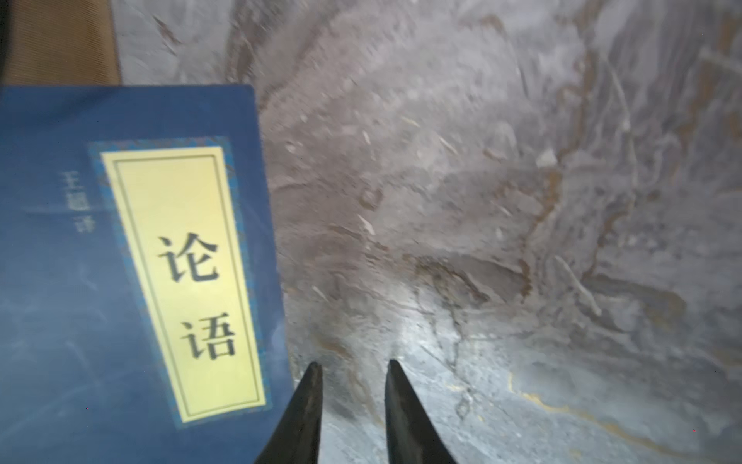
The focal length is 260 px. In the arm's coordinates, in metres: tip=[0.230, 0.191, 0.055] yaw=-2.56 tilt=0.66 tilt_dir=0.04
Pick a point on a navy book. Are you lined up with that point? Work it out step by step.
Navy book: pixel (145, 361)
Spot straight below the gripper: (412, 321)
Error right in the picture ≈ -0.059 m
Error up in the picture ≈ 0.008 m (measured in the arm's xy plane; from this camera angle, the point appears below the landing spot)
Picture right, in the arm's axes = (cos(yaw), sin(yaw)) = (cos(-2.56), sin(-2.56)) = (-0.836, -0.549)
Picture up, in the arm's axes = (-sin(yaw), cos(yaw)) = (0.549, -0.836)
Move = error right · picture right + error up · picture up = -0.059 · (-0.836, -0.549) + 0.008 · (0.549, -0.836) = (0.054, 0.026) m
Target = tip + move = (0.230, 0.191) + (0.054, 0.026) = (0.284, 0.217) m
Length of the move = √(0.054² + 0.026²) = 0.060 m
Lined up (within 0.02 m)? 0.060 ≥ 0.02, so no
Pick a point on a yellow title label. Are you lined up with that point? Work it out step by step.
Yellow title label: pixel (168, 186)
Spot straight below the gripper: (412, 321)
Error right in the picture ≈ -0.044 m
Error up in the picture ≈ 0.064 m
Picture right, in the arm's axes = (cos(yaw), sin(yaw)) = (cos(-2.56), sin(-2.56)) = (-0.836, -0.549)
Picture up, in the arm's axes = (-sin(yaw), cos(yaw)) = (0.549, -0.836)
Move = error right · picture right + error up · picture up = -0.044 · (-0.836, -0.549) + 0.064 · (0.549, -0.836) = (0.072, -0.029) m
Target = tip + move = (0.230, 0.191) + (0.072, -0.029) = (0.302, 0.162) m
Length of the move = √(0.072² + (-0.029)²) = 0.078 m
Lined up (within 0.02 m)? 0.078 ≥ 0.02, so no
